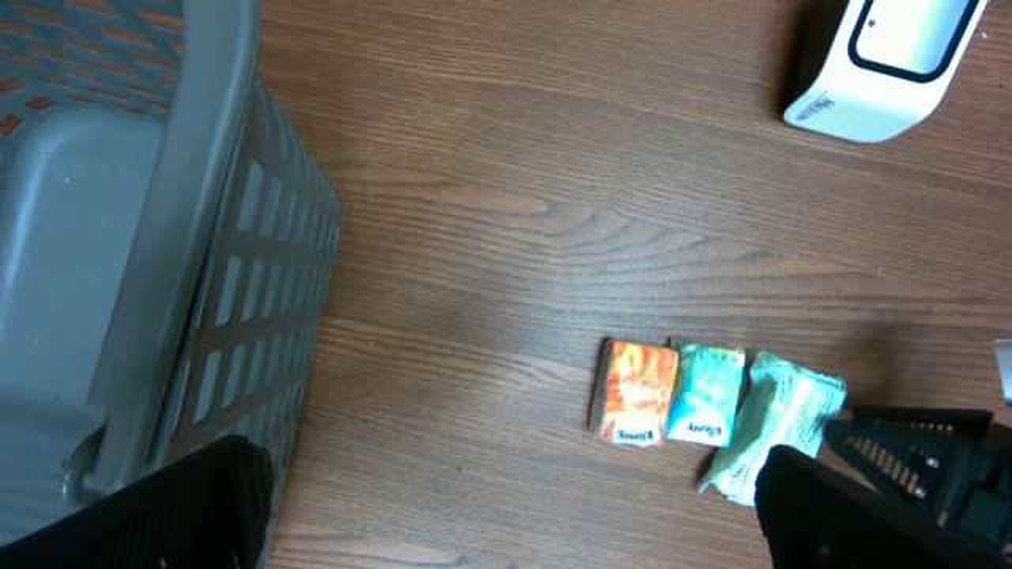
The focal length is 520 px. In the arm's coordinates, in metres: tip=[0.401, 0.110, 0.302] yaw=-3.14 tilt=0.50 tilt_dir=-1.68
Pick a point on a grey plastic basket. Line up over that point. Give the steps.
Grey plastic basket: at (169, 203)
Going straight down, the gripper lands at: (482, 345)
Error right in the picture ≈ -0.075 m
Error up in the picture ≈ 0.052 m
Picture right, in the arm's axes = (cos(yaw), sin(yaw)) = (cos(-3.14), sin(-3.14)) = (-1.000, -0.002)
Picture up, in the arm's axes = (-sin(yaw), cos(yaw)) = (0.002, -1.000)
Move = error right × picture right + error up × picture up = -0.075 × (-1.000, -0.002) + 0.052 × (0.002, -1.000) = (0.075, -0.052) m
New position = tip + move = (0.401, 0.110) + (0.075, -0.052) = (0.476, 0.058) m
Distance to move = √(0.075² + (-0.052)²) = 0.091 m
Lined up already (within 0.02 m)? 0.091 ≥ 0.02, so no
